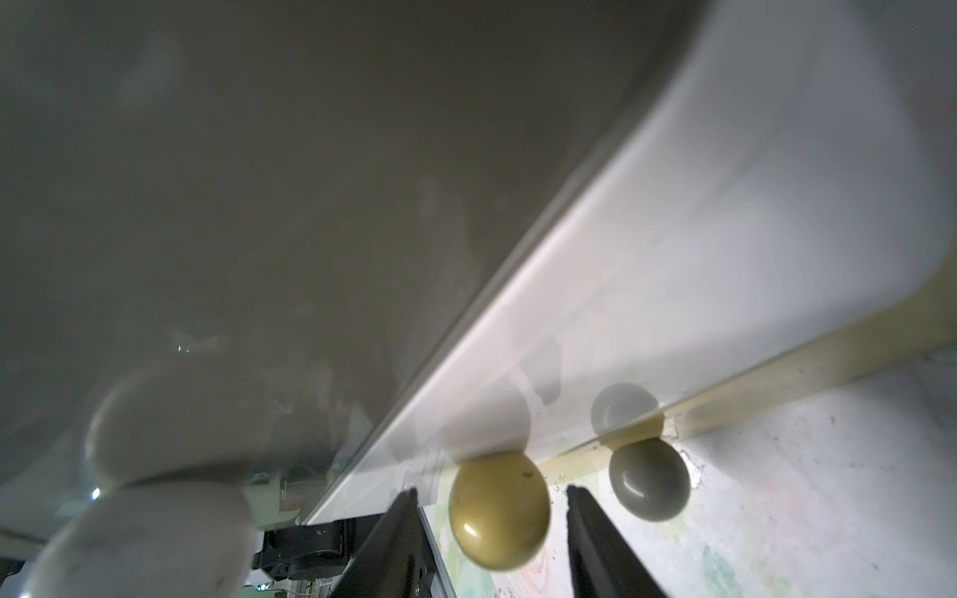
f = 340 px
- Do you know how far the fingertips are from the yellow knob? Use millimetres.
= 14
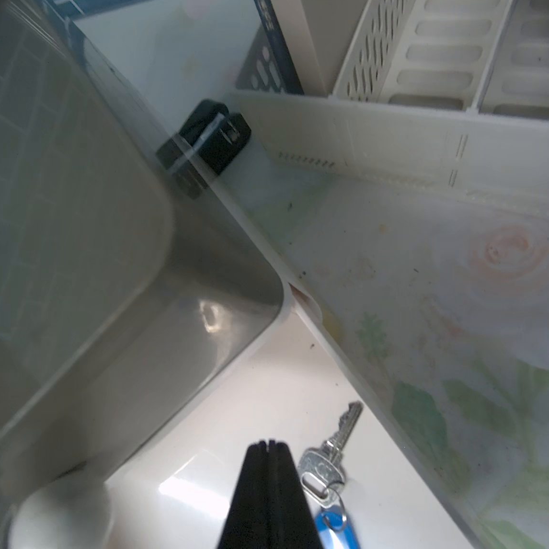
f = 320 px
- Do you know how far the fingertips are from the blue tag? Use millimetres.
= 109
